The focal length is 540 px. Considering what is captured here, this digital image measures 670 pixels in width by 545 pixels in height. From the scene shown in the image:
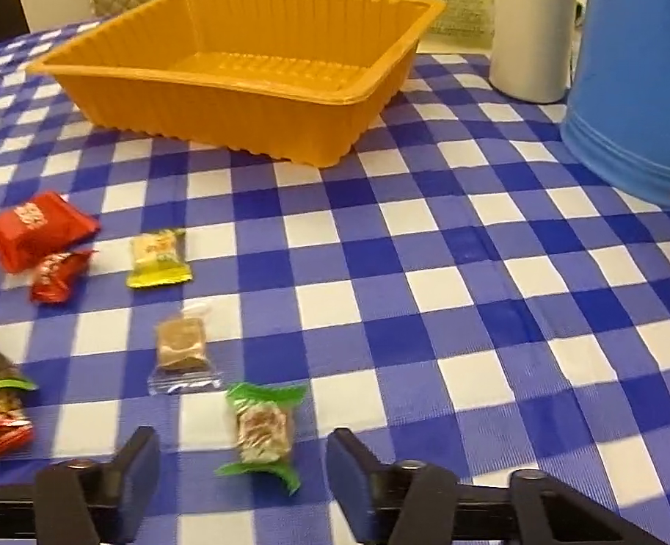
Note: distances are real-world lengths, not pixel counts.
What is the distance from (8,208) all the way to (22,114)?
0.17 metres

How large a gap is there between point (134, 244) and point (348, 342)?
0.13 metres

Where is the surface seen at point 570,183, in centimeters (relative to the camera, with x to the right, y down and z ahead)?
(15.5, -5.8, 33.2)

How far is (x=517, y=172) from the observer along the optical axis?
33.9cm

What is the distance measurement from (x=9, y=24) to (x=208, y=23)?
3005mm

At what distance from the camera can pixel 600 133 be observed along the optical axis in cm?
33.1

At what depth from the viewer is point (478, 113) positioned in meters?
0.40

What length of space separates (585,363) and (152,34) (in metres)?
0.44

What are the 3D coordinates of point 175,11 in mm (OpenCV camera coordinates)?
(-144, -254, 470)

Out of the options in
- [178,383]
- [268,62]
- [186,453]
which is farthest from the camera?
[268,62]

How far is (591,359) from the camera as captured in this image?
0.763ft

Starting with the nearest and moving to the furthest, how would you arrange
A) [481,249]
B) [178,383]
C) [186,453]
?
[186,453] < [178,383] < [481,249]

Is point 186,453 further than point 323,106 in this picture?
No

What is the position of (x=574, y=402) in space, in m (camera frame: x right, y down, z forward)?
(0.105, 0.053, 0.216)

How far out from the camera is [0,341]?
0.24 meters

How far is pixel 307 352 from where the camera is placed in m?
0.24

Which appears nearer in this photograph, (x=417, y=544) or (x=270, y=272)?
(x=417, y=544)

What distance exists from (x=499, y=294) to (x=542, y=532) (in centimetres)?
20.0

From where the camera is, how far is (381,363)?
0.766ft

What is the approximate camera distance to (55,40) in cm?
59.4

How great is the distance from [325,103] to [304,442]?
6.52 inches

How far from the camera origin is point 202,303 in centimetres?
25.9

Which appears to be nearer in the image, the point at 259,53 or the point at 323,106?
the point at 323,106
